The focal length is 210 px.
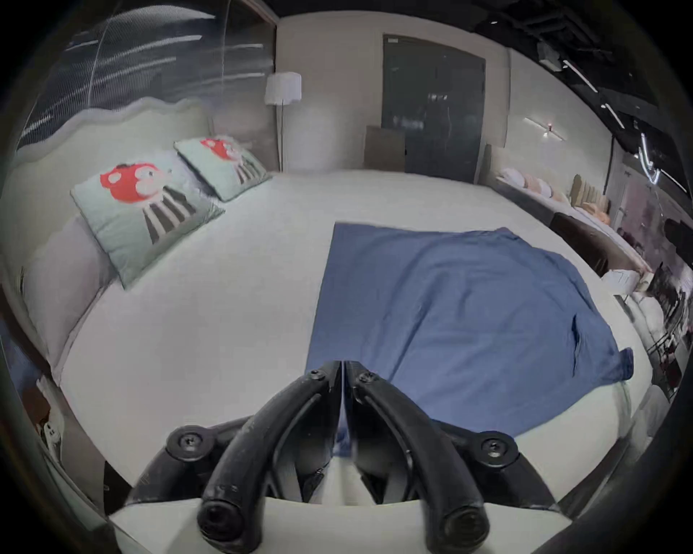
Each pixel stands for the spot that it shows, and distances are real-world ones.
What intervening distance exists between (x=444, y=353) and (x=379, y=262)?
0.200 metres

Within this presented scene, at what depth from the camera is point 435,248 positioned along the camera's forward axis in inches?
16.14

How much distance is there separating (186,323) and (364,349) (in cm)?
27.4

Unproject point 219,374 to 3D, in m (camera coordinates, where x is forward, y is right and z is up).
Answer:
(0.200, -0.154, -0.119)

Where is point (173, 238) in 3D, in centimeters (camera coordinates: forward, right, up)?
(41.1, -45.9, 10.1)

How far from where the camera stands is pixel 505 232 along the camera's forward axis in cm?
42.3

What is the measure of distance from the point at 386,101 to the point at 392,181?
2.012m

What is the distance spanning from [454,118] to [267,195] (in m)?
2.803

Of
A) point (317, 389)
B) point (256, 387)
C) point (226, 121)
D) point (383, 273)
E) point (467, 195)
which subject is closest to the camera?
point (317, 389)

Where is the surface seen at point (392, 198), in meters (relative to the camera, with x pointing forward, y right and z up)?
(0.691, 0.162, 0.279)

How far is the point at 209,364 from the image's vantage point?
0.207 meters

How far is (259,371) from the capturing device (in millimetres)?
209

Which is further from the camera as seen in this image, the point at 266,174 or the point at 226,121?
the point at 226,121

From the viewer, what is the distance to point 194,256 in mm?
393

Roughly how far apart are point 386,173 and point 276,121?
2009 mm

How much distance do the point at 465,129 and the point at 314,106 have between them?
203.5 centimetres

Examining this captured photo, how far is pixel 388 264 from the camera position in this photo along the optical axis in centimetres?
36.7

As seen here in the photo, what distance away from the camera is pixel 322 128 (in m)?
2.158

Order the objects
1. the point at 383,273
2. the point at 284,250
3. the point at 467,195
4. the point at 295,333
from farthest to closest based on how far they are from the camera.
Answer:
1. the point at 467,195
2. the point at 284,250
3. the point at 383,273
4. the point at 295,333

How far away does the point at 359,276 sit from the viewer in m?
0.340

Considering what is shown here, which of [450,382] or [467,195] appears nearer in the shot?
[450,382]

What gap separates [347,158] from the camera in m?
2.414

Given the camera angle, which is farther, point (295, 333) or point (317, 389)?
point (295, 333)
